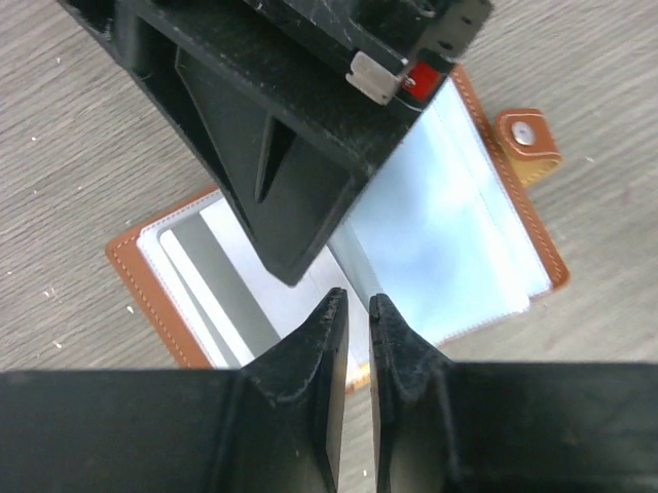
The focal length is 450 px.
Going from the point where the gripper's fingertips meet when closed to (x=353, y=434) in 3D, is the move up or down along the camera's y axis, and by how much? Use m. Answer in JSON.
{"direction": "down", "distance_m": 0.065}

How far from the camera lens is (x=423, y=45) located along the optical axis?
0.081 m

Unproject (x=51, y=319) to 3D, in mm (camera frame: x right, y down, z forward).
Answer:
(-116, 31, 195)

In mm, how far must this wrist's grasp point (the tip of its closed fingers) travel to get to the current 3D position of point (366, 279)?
27

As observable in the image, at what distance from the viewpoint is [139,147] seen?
18.6 centimetres

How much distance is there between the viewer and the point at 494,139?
0.168 metres

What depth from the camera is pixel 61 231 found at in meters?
0.190

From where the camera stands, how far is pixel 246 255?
6.93 inches

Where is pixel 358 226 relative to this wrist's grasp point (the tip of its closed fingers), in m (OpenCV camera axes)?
(0.002, -0.027, 0.024)

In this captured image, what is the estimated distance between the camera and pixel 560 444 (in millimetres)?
30

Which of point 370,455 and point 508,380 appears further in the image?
point 370,455

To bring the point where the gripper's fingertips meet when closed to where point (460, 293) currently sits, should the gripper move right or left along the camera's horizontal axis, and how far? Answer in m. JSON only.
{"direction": "right", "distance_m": 0.042}

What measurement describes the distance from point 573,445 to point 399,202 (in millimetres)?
145

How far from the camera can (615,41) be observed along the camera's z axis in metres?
0.174

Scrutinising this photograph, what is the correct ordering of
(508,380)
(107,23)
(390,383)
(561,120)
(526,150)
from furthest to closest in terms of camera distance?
1. (561,120)
2. (526,150)
3. (107,23)
4. (390,383)
5. (508,380)

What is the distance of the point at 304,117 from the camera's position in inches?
3.41

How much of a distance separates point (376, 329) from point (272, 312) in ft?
0.260

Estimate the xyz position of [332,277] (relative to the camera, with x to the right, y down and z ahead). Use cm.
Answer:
(0.2, 1.2, 17.6)

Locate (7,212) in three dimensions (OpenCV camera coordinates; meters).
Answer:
(-0.131, -0.014, 0.190)

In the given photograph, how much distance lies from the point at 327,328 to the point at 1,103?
170 millimetres

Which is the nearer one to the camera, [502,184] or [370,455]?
[502,184]

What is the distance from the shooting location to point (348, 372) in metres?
0.185

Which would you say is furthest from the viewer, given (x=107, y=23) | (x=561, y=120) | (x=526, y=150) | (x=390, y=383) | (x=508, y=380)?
(x=561, y=120)

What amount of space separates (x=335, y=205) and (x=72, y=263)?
0.134 meters

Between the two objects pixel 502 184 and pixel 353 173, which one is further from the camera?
pixel 502 184

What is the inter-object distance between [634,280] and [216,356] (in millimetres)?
181
